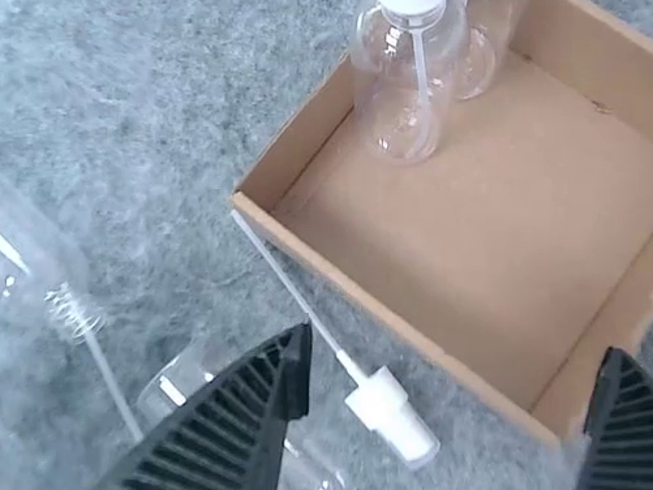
Estimate the distance from the camera to the spot at (630, 254).
a) 75.5 cm
b) 31.0 cm
c) 48.3 cm
Answer: b
Estimate the distance from the camera to the spot at (228, 275).
a) 99.1 cm
b) 68.0 cm
c) 46.7 cm
d) 32.0 cm
Answer: d
Estimate the distance from the camera to the spot at (434, 382).
a) 29.2 cm
b) 15.5 cm
Answer: a
Estimate the distance from the camera to the spot at (387, 422).
a) 27.5 cm
b) 40.1 cm
Answer: a
Estimate the distance from the camera to the spot at (445, 428).
a) 28.4 cm
b) 16.7 cm
Answer: a
Estimate the distance from the camera to the spot at (196, 14).
a) 38.4 cm
b) 158.0 cm
c) 61.5 cm
d) 98.6 cm
Answer: a
